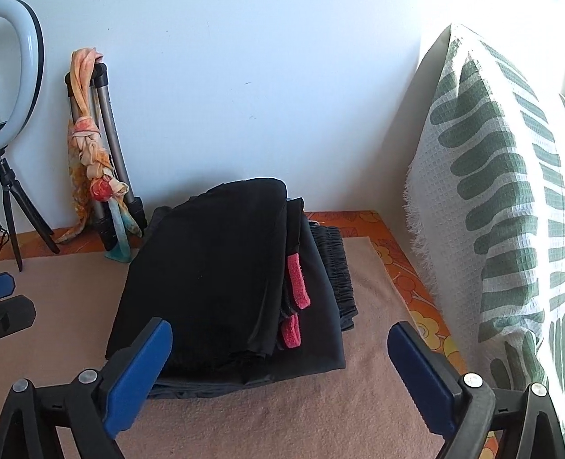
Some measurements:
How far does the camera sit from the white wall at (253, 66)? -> 13.2 inches
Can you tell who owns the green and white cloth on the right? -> No, I can't tell who owns it from a photo.
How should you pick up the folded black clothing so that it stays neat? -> Support it from underneath.
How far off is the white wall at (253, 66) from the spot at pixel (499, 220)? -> 16.1 inches
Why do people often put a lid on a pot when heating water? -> A lid keeps the heat in, so the water boils faster.
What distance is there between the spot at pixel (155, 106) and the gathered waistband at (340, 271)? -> 13.4 inches
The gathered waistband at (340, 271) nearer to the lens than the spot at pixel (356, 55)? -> Yes
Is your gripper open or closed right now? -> My gripper is open, with its fingers spread wide apart.
